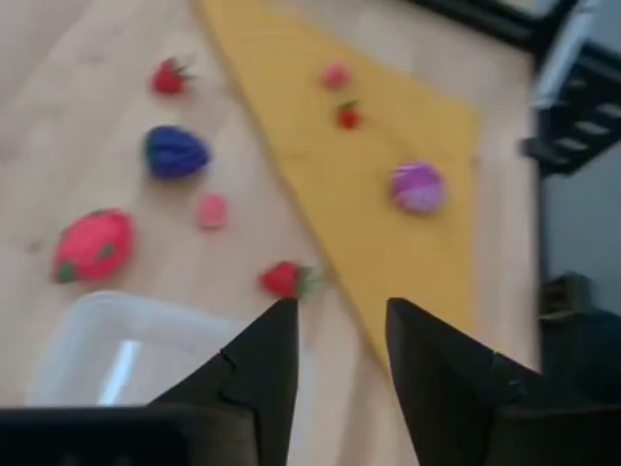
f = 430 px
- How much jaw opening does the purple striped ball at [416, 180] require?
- Roughly 5.1cm.
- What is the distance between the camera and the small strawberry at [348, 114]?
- Looks like 48.2cm.
